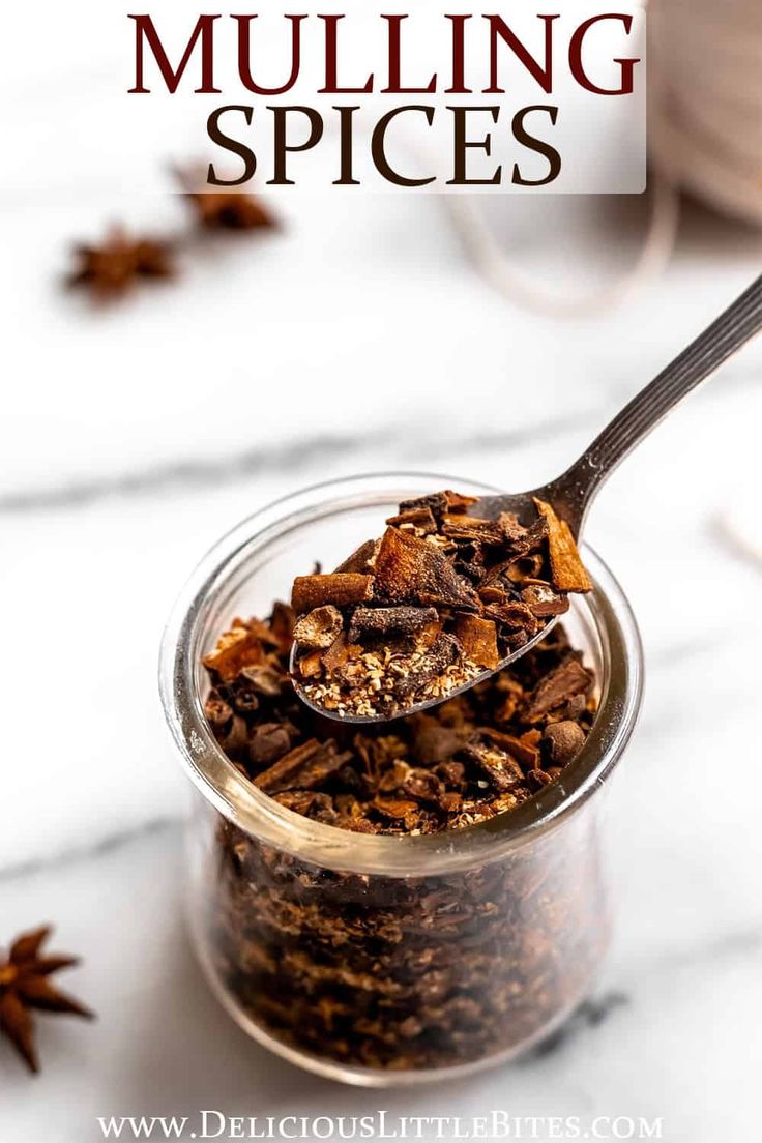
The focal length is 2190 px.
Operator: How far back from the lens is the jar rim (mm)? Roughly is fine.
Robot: Approx. 321mm
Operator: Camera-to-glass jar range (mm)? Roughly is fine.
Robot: Approx. 327mm
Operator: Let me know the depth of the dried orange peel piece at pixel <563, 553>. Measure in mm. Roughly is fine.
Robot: Approx. 337mm
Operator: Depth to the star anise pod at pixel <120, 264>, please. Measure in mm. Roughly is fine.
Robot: Approx. 486mm
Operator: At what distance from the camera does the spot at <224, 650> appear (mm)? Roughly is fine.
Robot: Approx. 351mm
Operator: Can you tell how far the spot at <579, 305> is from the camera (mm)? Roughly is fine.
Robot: Approx. 480mm
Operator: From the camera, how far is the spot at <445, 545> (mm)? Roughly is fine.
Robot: Approx. 336mm
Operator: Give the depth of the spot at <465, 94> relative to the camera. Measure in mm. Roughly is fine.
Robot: Approx. 526mm
